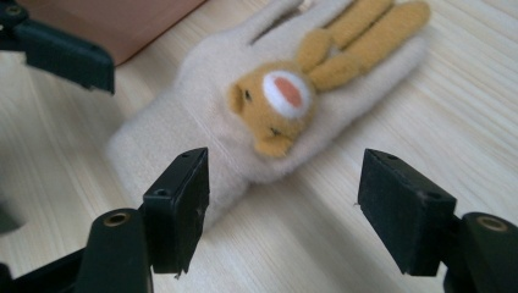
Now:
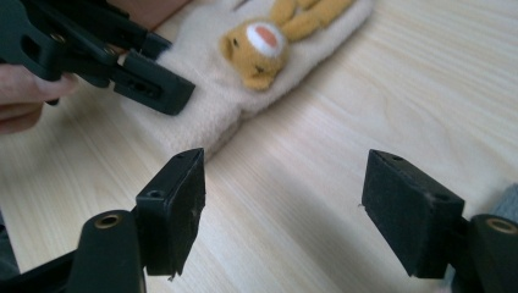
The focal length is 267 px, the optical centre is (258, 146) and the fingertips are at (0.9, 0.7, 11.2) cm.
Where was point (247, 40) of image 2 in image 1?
[262, 95]
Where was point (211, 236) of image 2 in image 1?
out of view
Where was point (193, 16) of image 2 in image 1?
[200, 46]
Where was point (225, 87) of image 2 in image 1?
[231, 148]
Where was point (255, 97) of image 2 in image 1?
[268, 166]
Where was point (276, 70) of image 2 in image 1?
[298, 132]
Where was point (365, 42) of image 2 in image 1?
[414, 94]
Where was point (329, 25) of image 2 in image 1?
[370, 71]
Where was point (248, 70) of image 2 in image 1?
[261, 131]
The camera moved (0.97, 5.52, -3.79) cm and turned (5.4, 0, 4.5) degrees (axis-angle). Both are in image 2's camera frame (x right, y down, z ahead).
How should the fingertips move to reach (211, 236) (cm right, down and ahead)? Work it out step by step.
Match in image 1: out of view, so can't triangulate
Depth ≈ 16.0 cm
Right of the camera = (x - centre x) × depth / focal length = (211 - 258) × 16.0 / 267 = -2.8 cm
Down from the camera = (y - centre y) × depth / focal length = (236 - 146) × 16.0 / 267 = 5.4 cm
Offset = (right, down, depth) - fingertips = (-2.8, 5.4, 16.0) - (0.9, 0.7, 11.2) = (-3.7, 4.7, 4.8) cm
Between the fingers? no
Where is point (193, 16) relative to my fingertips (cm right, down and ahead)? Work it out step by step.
Match in image 1: (200, 46)
Lens distortion: small
Without the rotation = (200, 46) rotated by (-5.4, 0, -4.5) degrees = (195, 78)
Parallax in y = 78 - 16 = 62 px
Pixels from centre = 78 - 146 = -68 px
Depth = (focal length × move down - pixels from centre × move ahead) / parallax = (267 × 5.52 - (-68) × (-3.79)) / 62 = (1473.84 - 257.72) / 62 = 1216.12 / 62 = 19.6 cm
Right of the camera = (x - centre x) × depth / focal length = (193 - 258) × 19.6 / 267 = -4.8 cm
Down from the camera = (y - centre y) × depth / focal length = (16 - 146) × 19.6 / 267 = -9.5 cm
Offset = (right, down, depth) - fingertips = (-4.8, -9.5, 19.6) - (0.9, 0.7, 11.2) = (-5.7, -10.2, 8.4) cm
Between the fingers? no
